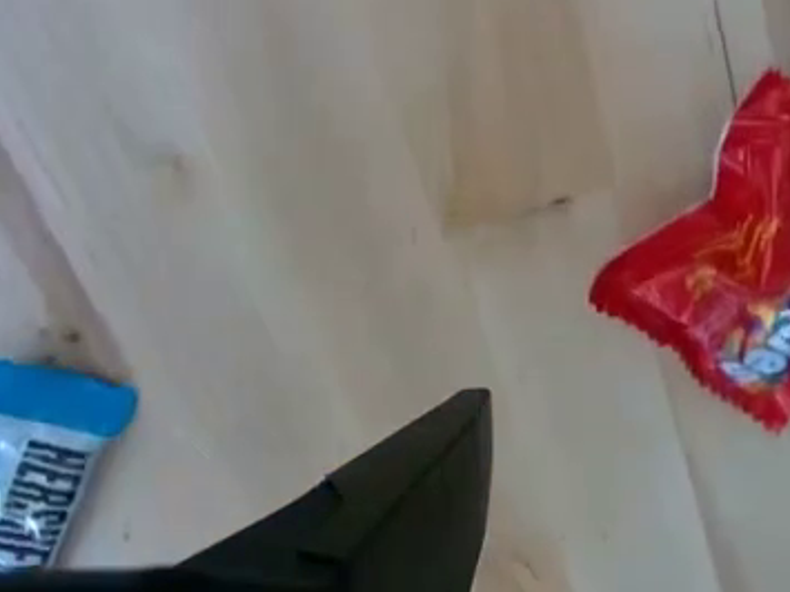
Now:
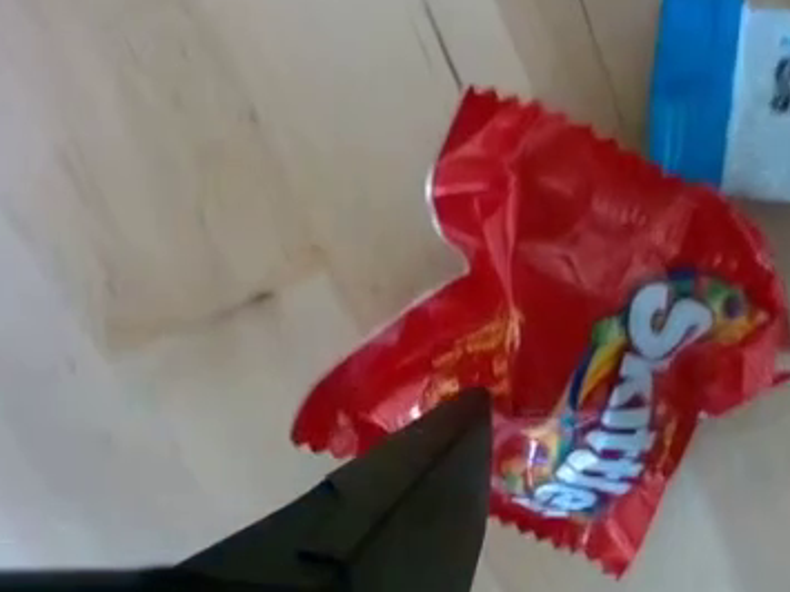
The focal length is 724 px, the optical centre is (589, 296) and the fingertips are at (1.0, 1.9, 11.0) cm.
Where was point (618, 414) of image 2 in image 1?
out of view
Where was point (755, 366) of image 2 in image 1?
out of view
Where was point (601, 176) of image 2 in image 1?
out of view
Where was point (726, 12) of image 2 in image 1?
out of view
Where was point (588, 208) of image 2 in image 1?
out of view
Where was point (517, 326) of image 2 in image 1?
[774, 228]
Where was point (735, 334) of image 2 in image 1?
out of view
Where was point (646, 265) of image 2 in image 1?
out of view
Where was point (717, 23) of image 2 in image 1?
out of view
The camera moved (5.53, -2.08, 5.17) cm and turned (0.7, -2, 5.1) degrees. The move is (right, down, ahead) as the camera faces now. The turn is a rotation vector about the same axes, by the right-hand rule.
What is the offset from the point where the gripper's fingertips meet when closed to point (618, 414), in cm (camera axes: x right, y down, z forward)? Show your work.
In image 1: out of view, so can't triangulate
Depth by eye ≈ 11.3 cm
Right of the camera = (x - centre x) · depth / focal length = (618 - 589) · 11.3 / 724 = 0.5 cm
Down from the camera = (y - centre y) · depth / focal length = (414 - 296) · 11.3 / 724 = 1.8 cm
Offset = (right, down, depth) - fingertips = (0.5, 1.8, 11.3) - (1.0, 1.9, 11.0) = (-0.5, -0.1, 0.3) cm
Between the fingers? yes
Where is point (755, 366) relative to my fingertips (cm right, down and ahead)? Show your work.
In image 1: out of view, so can't triangulate
Depth by eye ≈ 11.8 cm
Right of the camera = (x - centre x) · depth / focal length = (755 - 589) · 11.8 / 724 = 2.7 cm
Down from the camera = (y - centre y) · depth / focal length = (366 - 296) · 11.8 / 724 = 1.1 cm
Offset = (right, down, depth) - fingertips = (2.7, 1.1, 11.8) - (1.0, 1.9, 11.0) = (1.7, -0.8, 0.8) cm
Between the fingers? maybe
